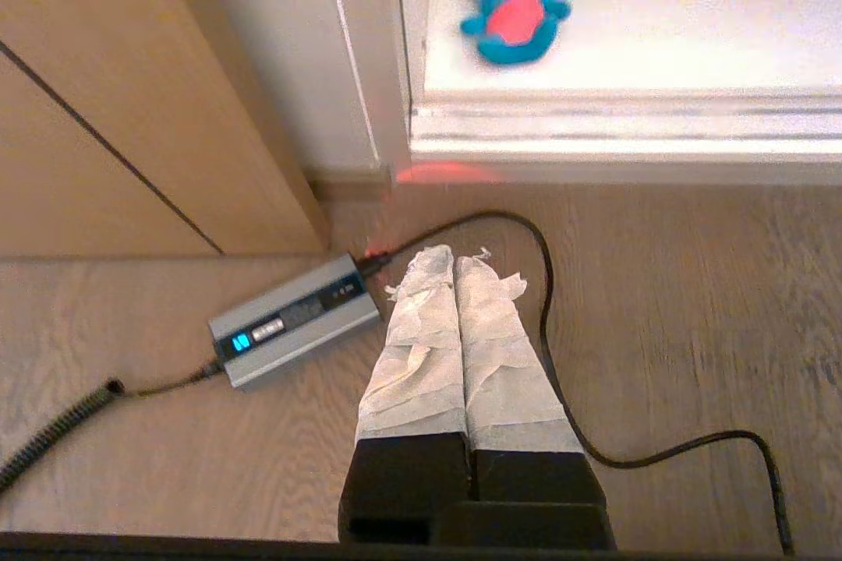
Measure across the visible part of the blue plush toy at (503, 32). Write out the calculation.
Real size ≈ 13.1 cm
Opposite edges: (463, 32), (557, 32)
Apparent size = 557 - 463 = 94 px
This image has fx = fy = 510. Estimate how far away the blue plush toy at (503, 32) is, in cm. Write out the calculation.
Depth = focal length · real size / apparent size = 510 · 13.1 / 94 = 71.1 cm
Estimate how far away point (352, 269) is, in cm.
67.9
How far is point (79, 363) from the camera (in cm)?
72.6
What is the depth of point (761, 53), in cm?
69.7
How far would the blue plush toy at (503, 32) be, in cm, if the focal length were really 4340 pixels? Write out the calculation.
Depth = focal length · real size / apparent size = 4340 · 13.1 / 94 = 604.8 cm
